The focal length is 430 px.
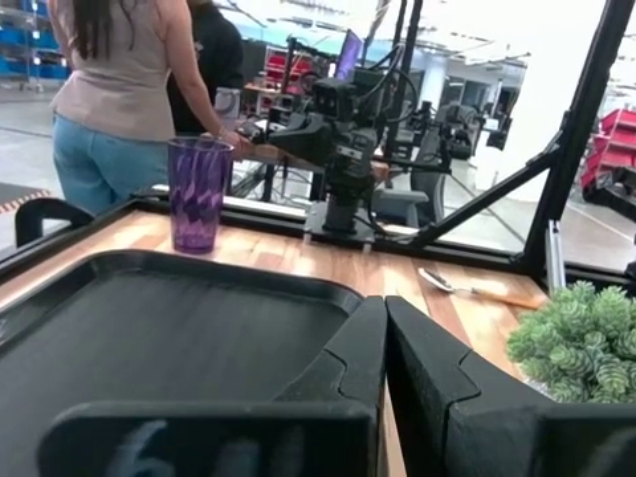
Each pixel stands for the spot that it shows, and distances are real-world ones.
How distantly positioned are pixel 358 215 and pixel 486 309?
30.2cm

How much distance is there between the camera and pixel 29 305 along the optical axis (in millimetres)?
437

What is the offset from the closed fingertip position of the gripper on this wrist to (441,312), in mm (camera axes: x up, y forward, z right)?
(-82, 478, 155)

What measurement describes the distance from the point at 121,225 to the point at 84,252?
0.377ft

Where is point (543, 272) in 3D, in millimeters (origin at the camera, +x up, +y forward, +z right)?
(-61, 750, 412)

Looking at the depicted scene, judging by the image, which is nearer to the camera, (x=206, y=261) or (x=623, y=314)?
(x=623, y=314)

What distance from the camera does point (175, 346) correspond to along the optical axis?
1.413 ft

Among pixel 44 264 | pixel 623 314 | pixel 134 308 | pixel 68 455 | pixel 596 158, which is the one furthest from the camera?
pixel 596 158

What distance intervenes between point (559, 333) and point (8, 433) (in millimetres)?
418

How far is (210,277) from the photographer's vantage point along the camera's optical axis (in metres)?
0.57

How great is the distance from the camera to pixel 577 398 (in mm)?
319

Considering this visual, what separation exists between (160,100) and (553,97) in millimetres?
4902

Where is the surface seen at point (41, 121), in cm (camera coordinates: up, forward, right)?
(142.0, 541.0, -332.9)

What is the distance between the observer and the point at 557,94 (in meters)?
4.83

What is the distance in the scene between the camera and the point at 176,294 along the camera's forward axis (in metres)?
0.53

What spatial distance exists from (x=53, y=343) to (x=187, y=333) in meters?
0.12

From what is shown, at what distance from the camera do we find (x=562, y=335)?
33.4 cm

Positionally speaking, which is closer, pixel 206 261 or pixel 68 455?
pixel 68 455

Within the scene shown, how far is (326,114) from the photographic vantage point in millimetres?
607

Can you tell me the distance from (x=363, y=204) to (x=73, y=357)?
55.9 centimetres

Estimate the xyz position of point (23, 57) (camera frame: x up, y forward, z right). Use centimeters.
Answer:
(224.6, 556.8, -364.4)

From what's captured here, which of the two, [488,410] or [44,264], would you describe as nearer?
[488,410]

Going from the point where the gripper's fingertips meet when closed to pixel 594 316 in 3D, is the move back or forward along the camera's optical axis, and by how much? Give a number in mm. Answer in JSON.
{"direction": "forward", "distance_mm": 220}

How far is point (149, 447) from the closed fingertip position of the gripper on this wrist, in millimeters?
78

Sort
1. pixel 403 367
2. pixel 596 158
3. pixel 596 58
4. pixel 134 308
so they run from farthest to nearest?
pixel 596 158
pixel 596 58
pixel 134 308
pixel 403 367

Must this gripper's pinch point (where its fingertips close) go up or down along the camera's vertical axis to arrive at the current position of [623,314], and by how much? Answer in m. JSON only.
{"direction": "down", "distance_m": 0.040}

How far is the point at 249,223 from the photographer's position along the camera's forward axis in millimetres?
786
